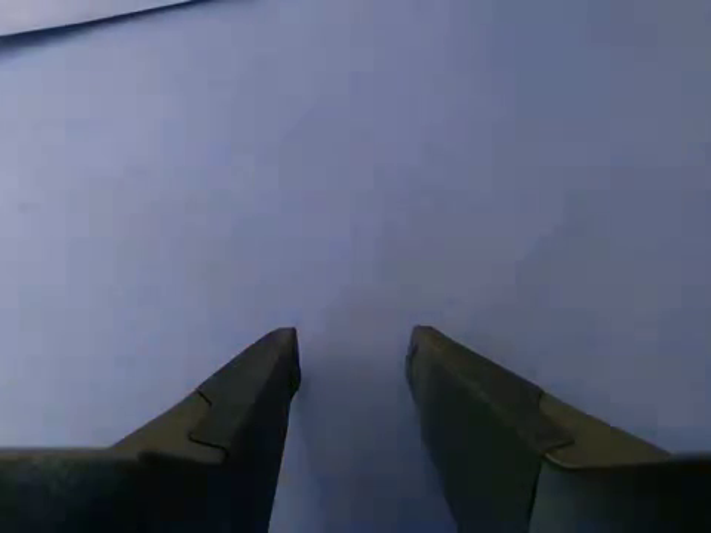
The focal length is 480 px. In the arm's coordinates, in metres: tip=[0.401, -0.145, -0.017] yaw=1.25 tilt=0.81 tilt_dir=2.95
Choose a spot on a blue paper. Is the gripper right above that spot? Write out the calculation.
Blue paper: pixel (271, 176)
Spot straight below the gripper: (352, 362)
Gap right in the picture ≈ -0.021 m
Gap up in the picture ≈ 0.054 m
Picture right, in the arm's axes = (cos(yaw), sin(yaw)) = (cos(1.25), sin(1.25)) = (0.315, 0.949)
Picture up, in the arm's axes = (-sin(yaw), cos(yaw)) = (-0.949, 0.315)
Move = gap right · picture right + gap up · picture up = -0.021 · (0.315, 0.949) + 0.054 · (-0.949, 0.315) = (-0.058, -0.003) m
Target = tip + move = (0.401, -0.145) + (-0.058, -0.003) = (0.343, -0.148) m
Length of the move = √((-0.058)² + (-0.003)²) = 0.058 m
Lined up (within 0.02 m)? 0.058 ≥ 0.02, so no
